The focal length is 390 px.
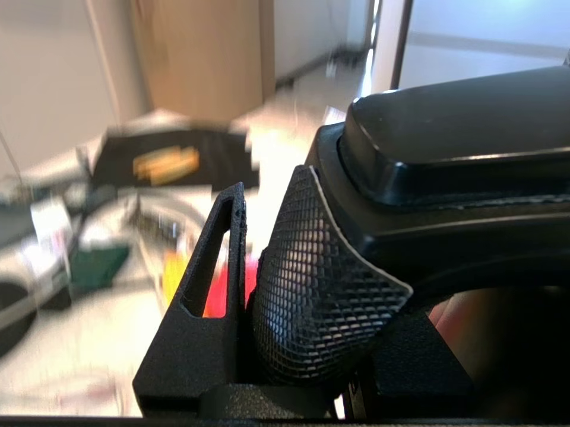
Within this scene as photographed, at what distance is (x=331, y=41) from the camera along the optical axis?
4060 millimetres

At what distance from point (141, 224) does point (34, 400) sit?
0.811 ft

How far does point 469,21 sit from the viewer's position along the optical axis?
136.5 centimetres

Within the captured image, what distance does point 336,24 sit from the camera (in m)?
4.01

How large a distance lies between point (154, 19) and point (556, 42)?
192.7 cm

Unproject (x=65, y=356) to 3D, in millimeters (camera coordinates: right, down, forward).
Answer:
(-234, 153, 384)

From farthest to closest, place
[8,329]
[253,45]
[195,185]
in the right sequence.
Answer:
[253,45], [195,185], [8,329]

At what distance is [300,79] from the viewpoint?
3.79 m

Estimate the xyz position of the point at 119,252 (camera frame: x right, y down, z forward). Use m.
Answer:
(-0.221, 0.052, 0.491)

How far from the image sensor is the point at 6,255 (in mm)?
502

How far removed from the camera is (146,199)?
0.63 meters

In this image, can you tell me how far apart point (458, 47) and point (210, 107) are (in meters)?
1.76

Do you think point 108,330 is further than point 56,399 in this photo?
Yes

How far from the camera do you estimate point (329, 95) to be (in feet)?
11.40

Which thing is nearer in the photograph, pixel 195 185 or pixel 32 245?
pixel 32 245

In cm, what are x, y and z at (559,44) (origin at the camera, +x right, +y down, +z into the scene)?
(83.9, -52.2, 126.5)

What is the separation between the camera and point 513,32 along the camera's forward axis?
1312mm

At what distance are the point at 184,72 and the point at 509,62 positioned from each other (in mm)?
1852

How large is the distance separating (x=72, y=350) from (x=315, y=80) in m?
3.69

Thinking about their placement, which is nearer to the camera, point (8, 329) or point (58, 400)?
point (58, 400)

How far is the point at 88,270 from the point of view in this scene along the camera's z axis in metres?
0.47

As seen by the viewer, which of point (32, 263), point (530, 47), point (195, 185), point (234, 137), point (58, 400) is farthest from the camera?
point (530, 47)

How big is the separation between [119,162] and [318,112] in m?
2.67
